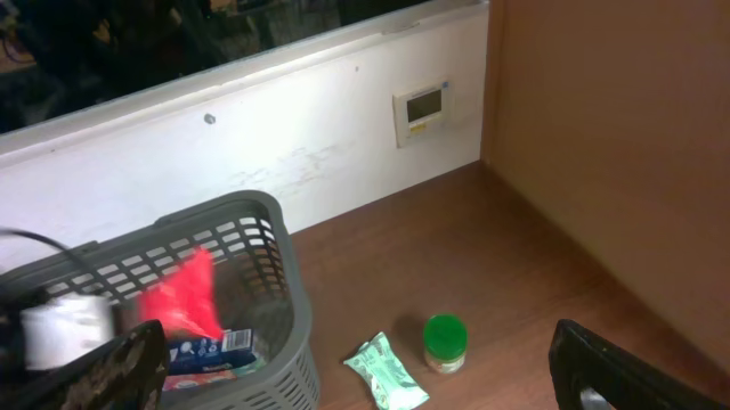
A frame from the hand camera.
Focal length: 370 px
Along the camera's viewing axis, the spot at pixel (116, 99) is 59.6 cm out.
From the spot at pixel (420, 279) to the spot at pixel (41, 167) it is 67.1 cm.
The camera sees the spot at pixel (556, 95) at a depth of 66.0 cm.
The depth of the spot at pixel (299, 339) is 37.9 cm.
